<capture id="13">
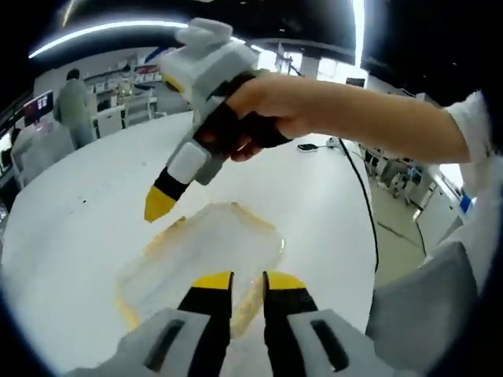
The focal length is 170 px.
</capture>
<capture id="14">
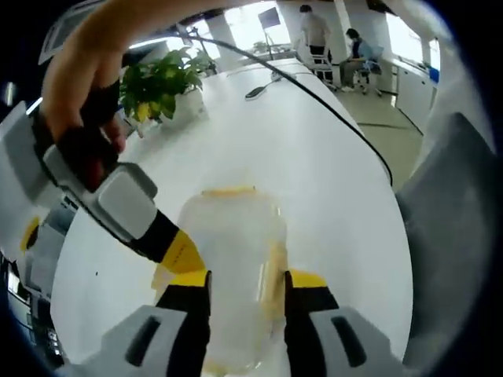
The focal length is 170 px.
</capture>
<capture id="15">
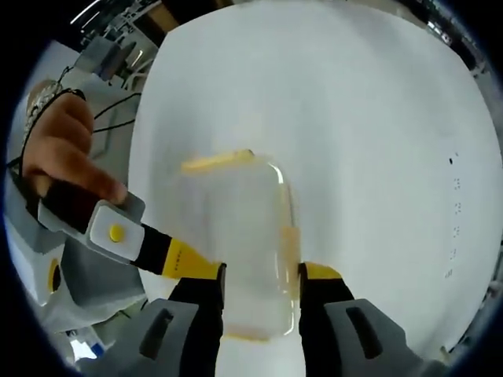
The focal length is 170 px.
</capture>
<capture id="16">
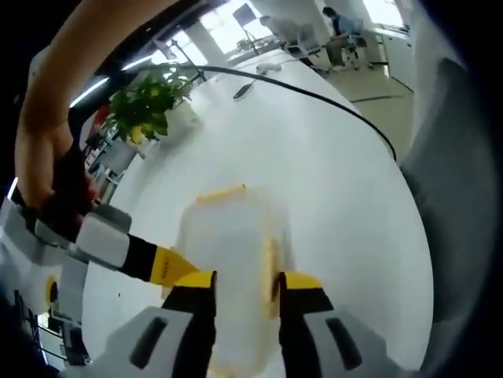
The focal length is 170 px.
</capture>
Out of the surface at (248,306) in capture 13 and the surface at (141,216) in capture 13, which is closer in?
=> The surface at (248,306) in capture 13.
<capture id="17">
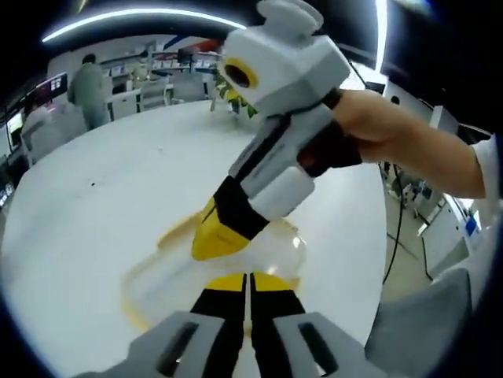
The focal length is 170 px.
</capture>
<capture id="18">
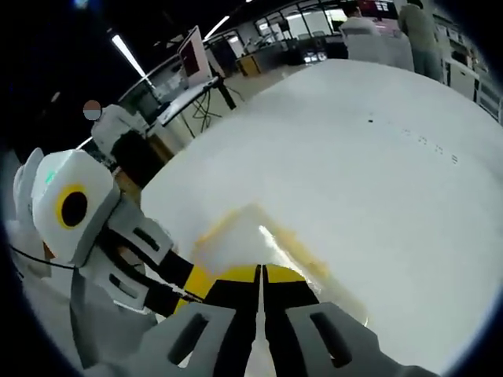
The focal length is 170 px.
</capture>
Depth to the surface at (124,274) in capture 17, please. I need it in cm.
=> Roughly 15.7 centimetres.
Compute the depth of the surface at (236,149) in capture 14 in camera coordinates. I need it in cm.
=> Roughly 34.5 centimetres.
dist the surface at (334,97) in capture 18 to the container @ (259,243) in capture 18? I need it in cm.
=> Roughly 44.0 centimetres.
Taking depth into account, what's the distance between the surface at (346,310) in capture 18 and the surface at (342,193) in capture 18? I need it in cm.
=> Roughly 15.9 centimetres.
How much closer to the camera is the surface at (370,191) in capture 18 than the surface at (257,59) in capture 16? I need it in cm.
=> 83.0 centimetres.
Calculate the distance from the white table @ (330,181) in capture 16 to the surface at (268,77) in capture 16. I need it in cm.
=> Roughly 59.1 centimetres.
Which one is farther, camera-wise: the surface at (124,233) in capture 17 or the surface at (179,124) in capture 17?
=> The surface at (179,124) in capture 17.
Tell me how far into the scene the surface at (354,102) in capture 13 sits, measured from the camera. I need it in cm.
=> Roughly 9.0 centimetres.
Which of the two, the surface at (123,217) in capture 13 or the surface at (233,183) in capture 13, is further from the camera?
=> The surface at (233,183) in capture 13.
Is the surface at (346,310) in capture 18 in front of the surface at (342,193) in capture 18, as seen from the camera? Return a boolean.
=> True
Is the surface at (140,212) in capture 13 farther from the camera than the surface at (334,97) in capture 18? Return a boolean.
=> False
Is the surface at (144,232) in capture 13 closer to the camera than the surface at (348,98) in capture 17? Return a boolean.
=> False
